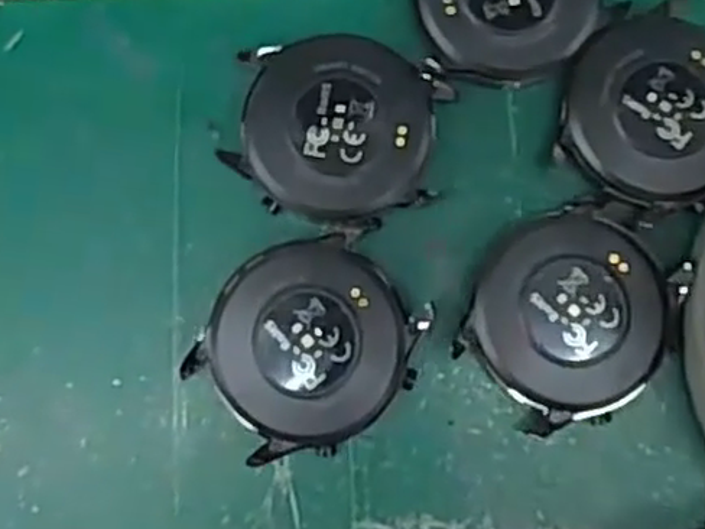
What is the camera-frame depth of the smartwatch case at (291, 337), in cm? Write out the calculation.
Edges: (406, 305), (248, 465)
Physical size across the view ≈ 5.2 cm
Size in the image = √((406 - 248)² + (465 - 305)²) = 225 px
Focal length ≈ 950 px
Distance from the camera = focal length × physical size / size in the image = 950 × 5.2 / 225 = 22.0 cm
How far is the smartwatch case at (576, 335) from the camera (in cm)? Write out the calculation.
Edges: (492, 380), (640, 241)
Physical size across the view ≈ 4.7 cm
Size in the image = √((640 - 492)² + (380 - 241)²) = 203 px
Distance from the camera = focal length × physical size / size in the image = 950 × 4.7 / 203 = 22.0 cm
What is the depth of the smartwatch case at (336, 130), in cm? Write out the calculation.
Edges: (217, 150), (433, 148)
Physical size across the view ≈ 5.2 cm
Size in the image = √((433 - 217)² + (150 - 148)²) = 216 px
Distance from the camera = focal length × physical size / size in the image = 950 × 5.2 / 216 = 22.9 cm
